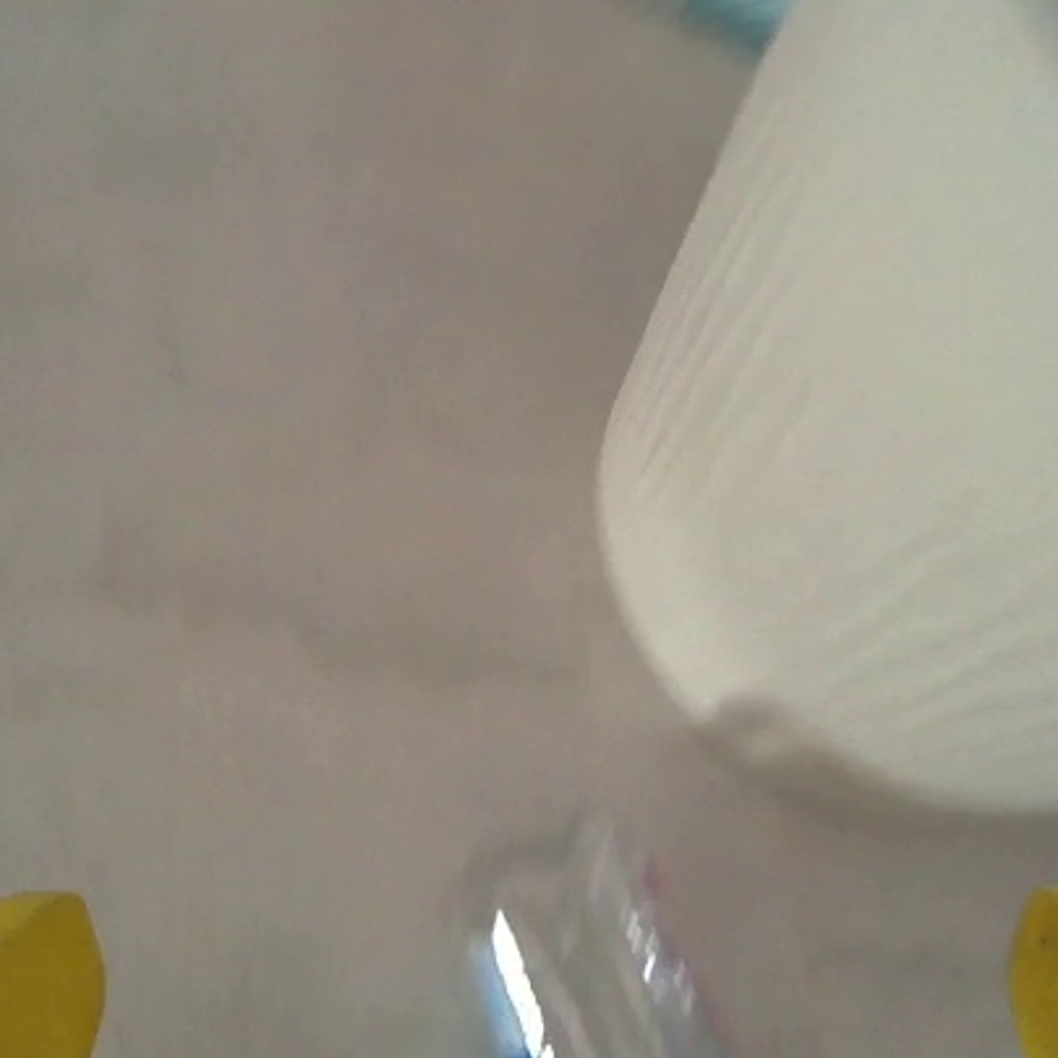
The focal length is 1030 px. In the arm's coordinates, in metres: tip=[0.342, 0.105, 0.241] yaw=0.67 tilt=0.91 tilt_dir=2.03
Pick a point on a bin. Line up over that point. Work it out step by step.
Bin: at (970, 479)
Going straight down, the gripper lands at: (350, 999)
Error right in the picture ≈ 0.089 m
Error up in the picture ≈ 0.081 m
Picture right, in the arm's axes = (cos(yaw), sin(yaw)) = (cos(0.67), sin(0.67)) = (0.784, 0.621)
Picture up, in the arm's axes = (-sin(yaw), cos(yaw)) = (-0.621, 0.784)
Move = error right · picture right + error up · picture up = 0.089 · (0.784, 0.621) + 0.081 · (-0.621, 0.784) = (0.019, 0.119) m
New position = tip + move = (0.342, 0.105) + (0.019, 0.119) = (0.361, 0.224) m
Length of the move = √(0.019² + 0.119²) = 0.121 m
Lined up before the move (within 0.02 m)? 0.121 ≥ 0.02, so no
